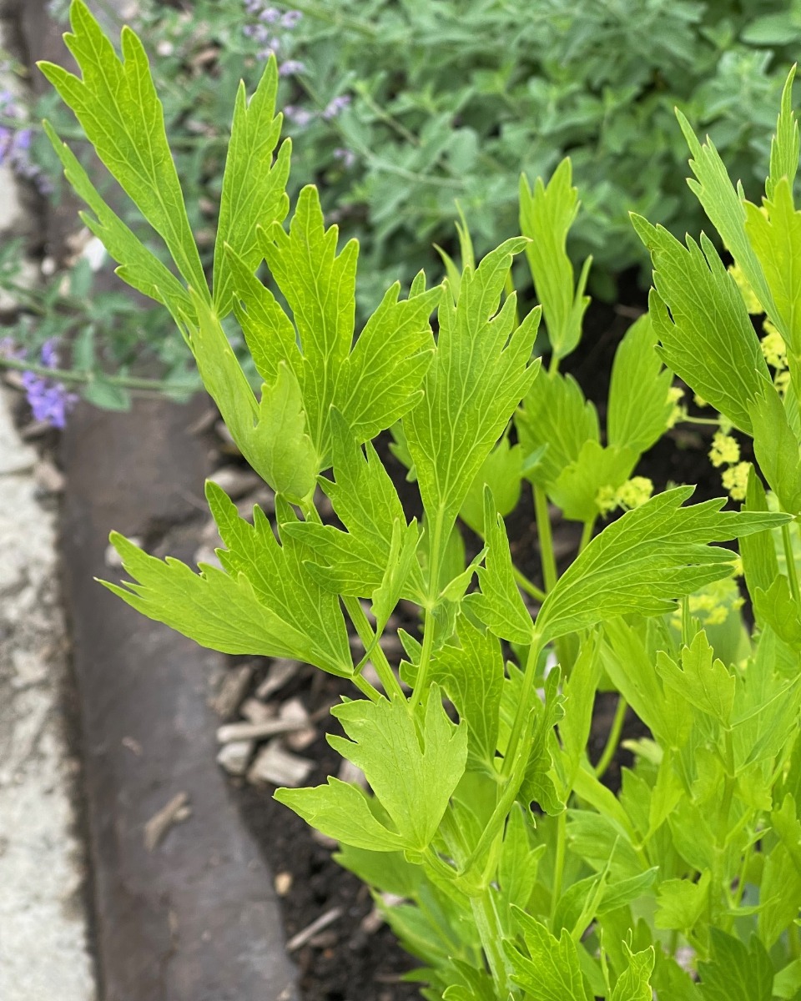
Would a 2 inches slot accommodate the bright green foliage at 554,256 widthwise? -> yes
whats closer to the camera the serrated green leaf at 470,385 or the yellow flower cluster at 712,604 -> the serrated green leaf
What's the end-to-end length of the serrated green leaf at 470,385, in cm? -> 9.2 centimetres
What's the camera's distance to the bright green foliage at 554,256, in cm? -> 64.2 centimetres
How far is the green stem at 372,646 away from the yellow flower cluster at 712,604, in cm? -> 17.7 centimetres
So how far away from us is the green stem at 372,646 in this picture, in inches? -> 20.4 inches
